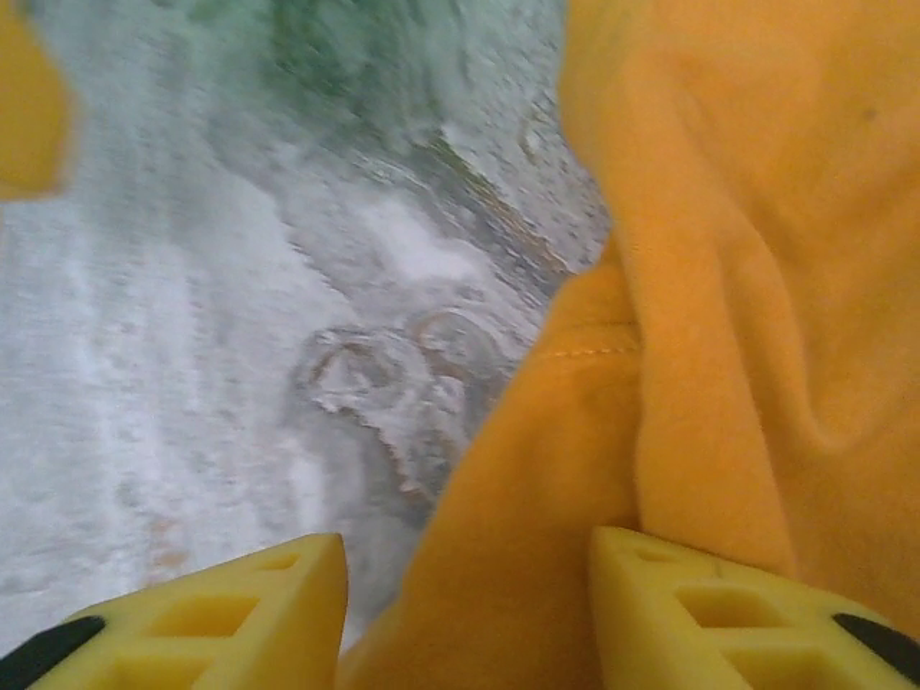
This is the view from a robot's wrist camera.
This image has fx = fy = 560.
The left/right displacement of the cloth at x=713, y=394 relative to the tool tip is 37 millimeters to the right.
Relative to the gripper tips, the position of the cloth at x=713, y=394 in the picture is higher.
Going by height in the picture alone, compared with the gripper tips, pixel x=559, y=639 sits lower.
